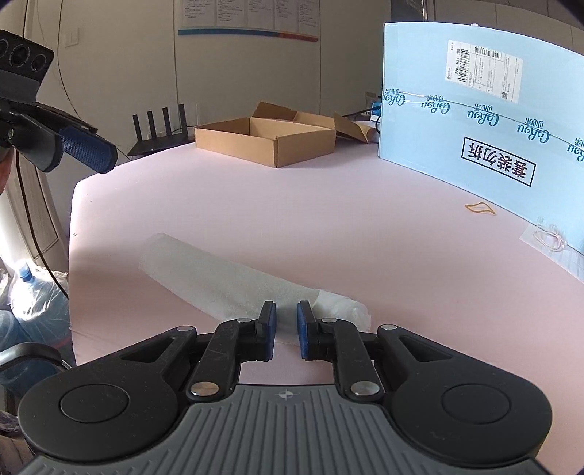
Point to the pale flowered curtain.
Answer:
No pale flowered curtain in view.
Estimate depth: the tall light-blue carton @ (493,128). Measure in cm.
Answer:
28.9 centimetres.
